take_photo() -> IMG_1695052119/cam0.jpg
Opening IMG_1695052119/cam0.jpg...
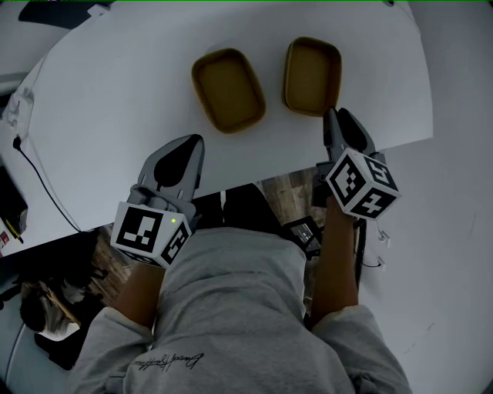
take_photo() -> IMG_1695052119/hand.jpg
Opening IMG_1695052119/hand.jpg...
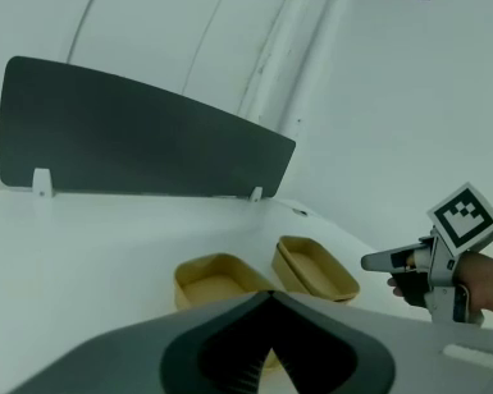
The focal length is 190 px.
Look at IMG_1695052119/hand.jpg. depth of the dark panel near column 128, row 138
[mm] 371 millimetres
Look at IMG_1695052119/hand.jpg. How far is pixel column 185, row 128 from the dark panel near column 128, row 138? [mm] 127 millimetres
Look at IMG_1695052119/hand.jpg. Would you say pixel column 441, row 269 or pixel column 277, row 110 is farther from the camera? Pixel column 277, row 110
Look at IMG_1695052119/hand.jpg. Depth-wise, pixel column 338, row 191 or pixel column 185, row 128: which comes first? Pixel column 185, row 128
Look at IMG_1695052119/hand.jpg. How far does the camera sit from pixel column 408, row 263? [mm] 190 millimetres
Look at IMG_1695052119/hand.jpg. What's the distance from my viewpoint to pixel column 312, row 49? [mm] 645 millimetres
